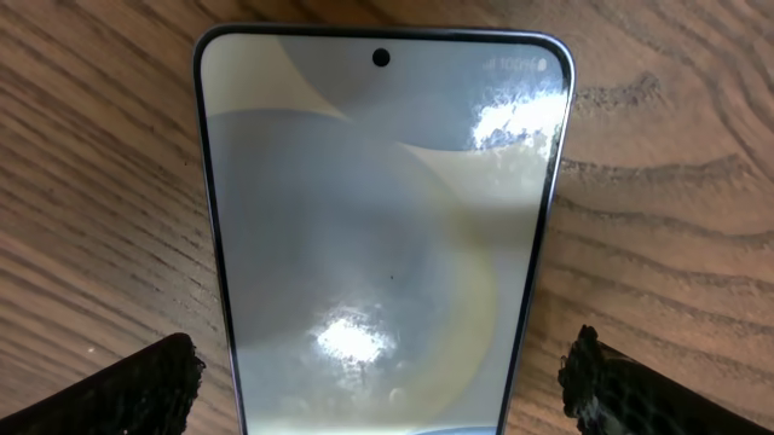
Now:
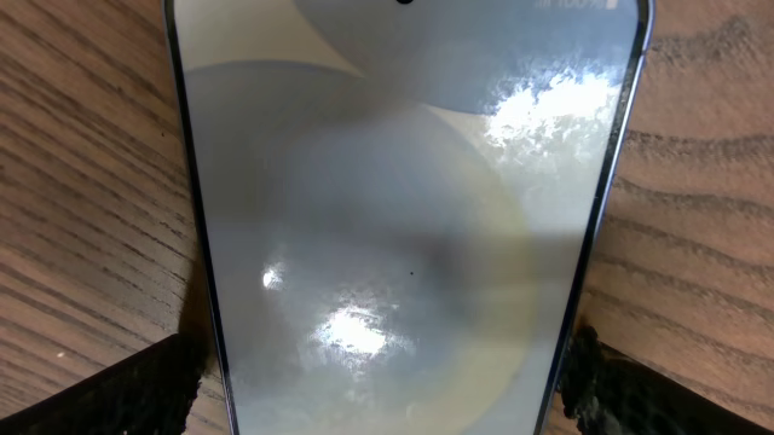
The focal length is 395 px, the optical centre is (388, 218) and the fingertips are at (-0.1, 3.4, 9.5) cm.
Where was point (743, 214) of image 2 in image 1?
[667, 228]
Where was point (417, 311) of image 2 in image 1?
[397, 307]
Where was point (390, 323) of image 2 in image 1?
[374, 319]
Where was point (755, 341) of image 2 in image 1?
[686, 336]
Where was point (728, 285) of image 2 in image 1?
[660, 288]
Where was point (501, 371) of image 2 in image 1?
[469, 359]
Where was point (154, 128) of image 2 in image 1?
[178, 159]
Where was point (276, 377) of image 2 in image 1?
[279, 368]
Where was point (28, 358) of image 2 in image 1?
[62, 353]
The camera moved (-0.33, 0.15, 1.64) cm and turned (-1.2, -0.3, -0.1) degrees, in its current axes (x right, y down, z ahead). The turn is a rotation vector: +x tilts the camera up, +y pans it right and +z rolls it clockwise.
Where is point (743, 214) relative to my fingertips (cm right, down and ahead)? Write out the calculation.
Same point in image 1: (667, 228)
Lens distortion: small
Without the rotation = (667, 228) rotated by (1.2, 0.3, 0.1) degrees = (670, 220)
Disparity in x = 670 - 743 = -73 px
Pixels from centre = 670 - 388 = 282 px
Depth = (focal length · move right - pixels from centre · move ahead) / disparity = (395 · (-0.33) - 282 · 1.64) / (-73) = (-130.35 - 462.48) / (-73) = -592.83 / (-73) = 8.1 cm
Right of the camera = (x - centre x) · depth / focal length = (743 - 388) · 8.1 / 395 = 7.3 cm
Down from the camera = (y - centre y) · depth / focal length = (214 - 218) · 8.1 / 395 = -0.1 cm
Offset = (right, down, depth) - fingertips = (7.3, -0.1, 8.1) - (-0.1, 3.4, 9.5) = (7.4, -3.5, -1.4) cm
Would closing now pinch that exact spot? no
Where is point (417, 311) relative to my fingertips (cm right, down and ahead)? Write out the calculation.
Same point in image 1: (397, 307)
Lens distortion: small
Without the rotation = (397, 307) rotated by (1.2, 0.3, 0.1) degrees = (399, 298)
Disparity in x = 399 - 417 = -18 px
Pixels from centre = 399 - 388 = 11 px
Depth = (focal length · move right - pixels from centre · move ahead) / disparity = (395 · (-0.33) - 11 · 1.64) / (-18) = (-130.35 - 18.04) / (-18) = -148.39 / (-18) = 8.2 cm
Right of the camera = (x - centre x) · depth / focal length = (417 - 388) · 8.2 / 395 = 0.6 cm
Down from the camera = (y - centre y) · depth / focal length = (311 - 218) · 8.2 / 395 = 1.9 cm
Offset = (right, down, depth) - fingertips = (0.6, 1.9, 8.2) - (-0.1, 3.4, 9.5) = (0.7, -1.5, -1.3) cm
Would closing now pinch that exact spot? no
